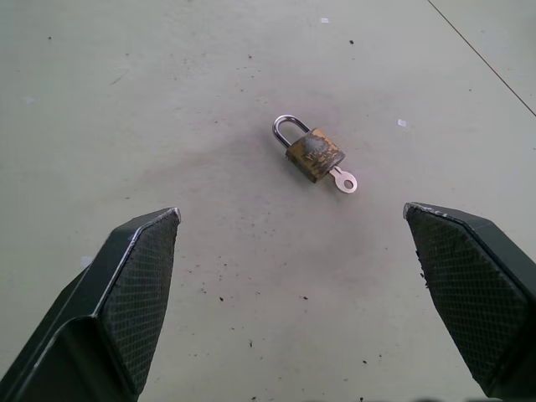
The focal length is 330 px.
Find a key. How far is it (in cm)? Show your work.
Location: (342, 180)
Edges: (333, 169), (354, 190)
Size in pixels = sqrt((354 - 333)^2 + (190 - 169)^2) = 30 px
Actual size: about 1.7 cm
Distance = focal length * actual size / size in pixels = 330 * 1.7 / 30 = 18.7 cm
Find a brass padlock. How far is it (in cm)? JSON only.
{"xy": [314, 154], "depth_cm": 17.8}
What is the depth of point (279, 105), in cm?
20.1
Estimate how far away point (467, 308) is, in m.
0.072
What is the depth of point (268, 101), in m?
0.202
